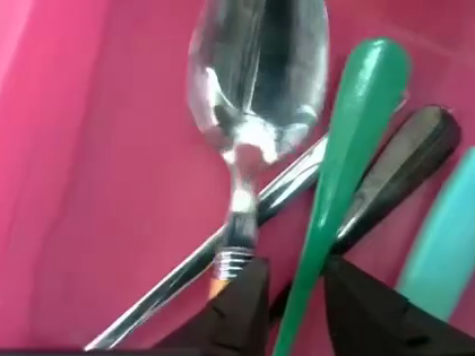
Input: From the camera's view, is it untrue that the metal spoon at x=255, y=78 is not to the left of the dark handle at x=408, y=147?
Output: Yes.
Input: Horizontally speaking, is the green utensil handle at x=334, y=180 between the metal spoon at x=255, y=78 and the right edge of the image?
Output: Yes.
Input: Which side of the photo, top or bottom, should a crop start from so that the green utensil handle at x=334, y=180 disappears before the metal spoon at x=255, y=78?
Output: Bottom.
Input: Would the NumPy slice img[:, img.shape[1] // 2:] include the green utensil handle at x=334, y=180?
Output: Yes.
